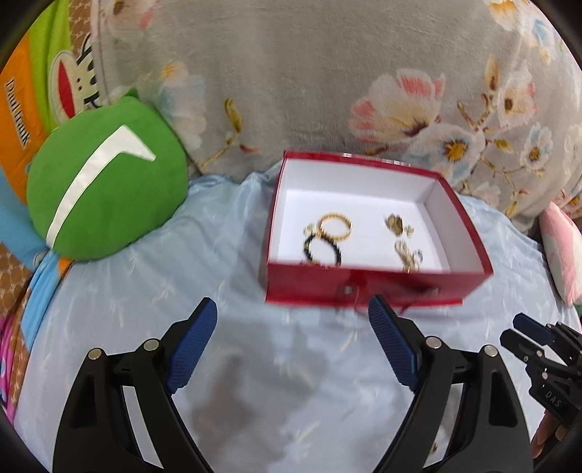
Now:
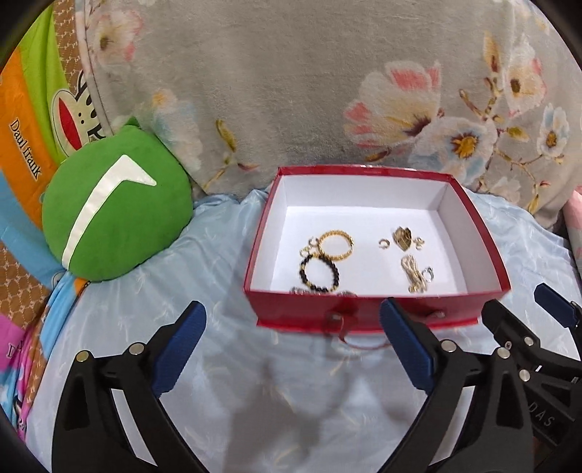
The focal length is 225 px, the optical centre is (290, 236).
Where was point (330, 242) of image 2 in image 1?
[330, 224]
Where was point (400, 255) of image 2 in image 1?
[393, 239]
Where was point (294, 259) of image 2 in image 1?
[297, 238]
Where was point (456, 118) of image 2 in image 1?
[450, 126]
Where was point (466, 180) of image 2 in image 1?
[452, 181]
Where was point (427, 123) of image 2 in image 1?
[424, 126]
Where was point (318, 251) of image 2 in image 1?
[320, 232]
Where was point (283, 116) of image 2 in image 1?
[293, 103]
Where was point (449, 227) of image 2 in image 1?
[435, 221]
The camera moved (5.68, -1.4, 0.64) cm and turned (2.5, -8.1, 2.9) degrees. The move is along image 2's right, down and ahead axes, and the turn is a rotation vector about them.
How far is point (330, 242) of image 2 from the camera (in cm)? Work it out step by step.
Same point in image 1: (330, 224)
Lens distortion: small
With the camera's turn undone = (330, 224) rotated by (-2.5, 8.1, -2.9) degrees = (363, 231)
Parallax in x = 363 - 330 = 33 px
Pixels from centre = 363 - 290 = 73 px
Depth = (focal length * move right - pixels from centre * move ahead) / parallax = (225 * 5.68 - 73 * 0.64) / 33 = (1278 - 46.72) / 33 = 1231.28 / 33 = 37.3 cm
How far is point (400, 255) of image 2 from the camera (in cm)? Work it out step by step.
Same point in image 1: (393, 239)
Lens distortion: too large to triangulate
Depth by eye ~ 33.2 cm
